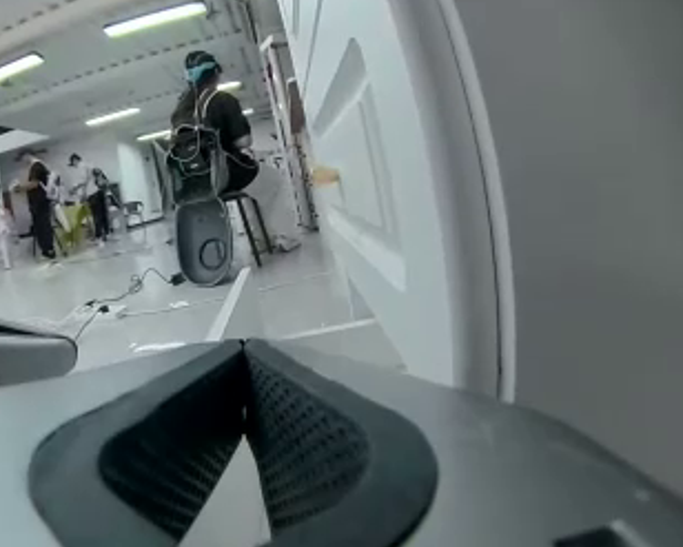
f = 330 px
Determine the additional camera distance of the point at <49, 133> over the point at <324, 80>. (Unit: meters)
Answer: roughly 3.08 m
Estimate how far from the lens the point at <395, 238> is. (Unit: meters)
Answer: roughly 0.17 m
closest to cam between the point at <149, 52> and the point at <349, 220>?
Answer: the point at <349, 220>
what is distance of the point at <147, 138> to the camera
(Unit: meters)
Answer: roughly 3.90 m
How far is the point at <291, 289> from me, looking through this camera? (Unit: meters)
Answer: roughly 1.34 m
